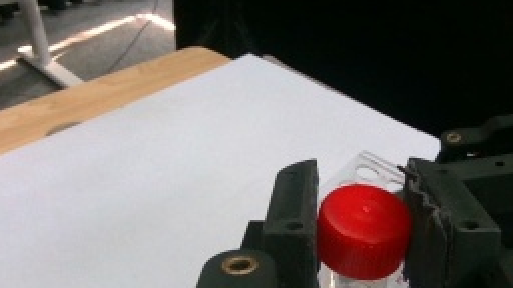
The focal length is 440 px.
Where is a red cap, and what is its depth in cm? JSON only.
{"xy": [363, 217], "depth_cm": 8.7}
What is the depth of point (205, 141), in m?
0.42
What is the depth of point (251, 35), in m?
1.52
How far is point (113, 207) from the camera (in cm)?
34.0
